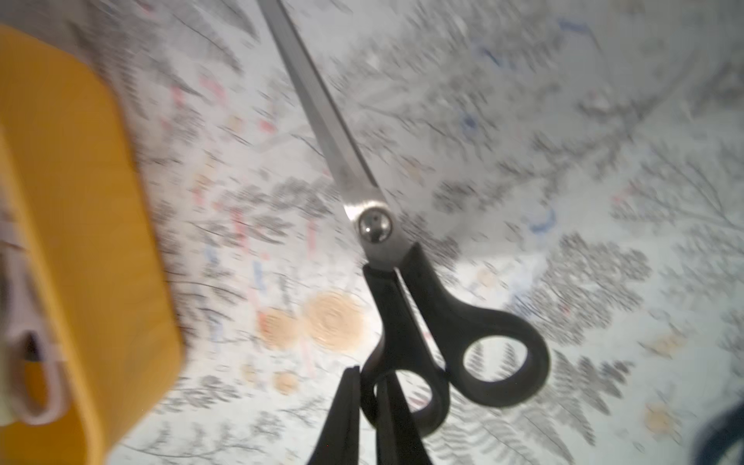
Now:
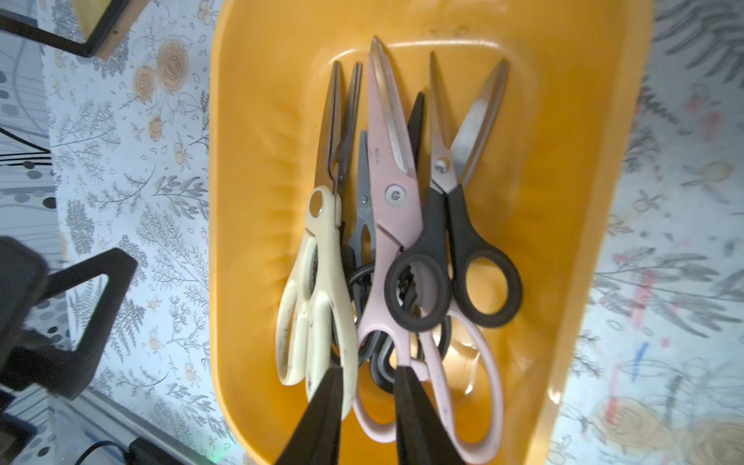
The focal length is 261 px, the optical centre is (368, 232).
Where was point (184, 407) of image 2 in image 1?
out of view
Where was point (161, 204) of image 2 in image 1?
out of view
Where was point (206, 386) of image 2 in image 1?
out of view
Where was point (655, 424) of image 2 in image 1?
[284, 320]
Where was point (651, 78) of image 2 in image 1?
[172, 69]
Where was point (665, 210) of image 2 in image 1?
[219, 161]
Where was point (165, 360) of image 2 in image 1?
out of view
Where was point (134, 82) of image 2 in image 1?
out of view
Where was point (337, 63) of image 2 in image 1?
out of view
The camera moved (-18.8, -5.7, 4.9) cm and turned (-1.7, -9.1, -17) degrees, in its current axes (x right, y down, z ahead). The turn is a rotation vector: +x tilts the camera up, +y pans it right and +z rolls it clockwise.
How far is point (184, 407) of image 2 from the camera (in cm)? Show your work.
Same point in image 1: out of view, so can't triangulate
Estimated depth ≈ 27.9 cm
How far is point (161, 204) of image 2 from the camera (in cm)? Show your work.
Same point in image 1: out of view, so can't triangulate
Estimated depth ≈ 25.0 cm
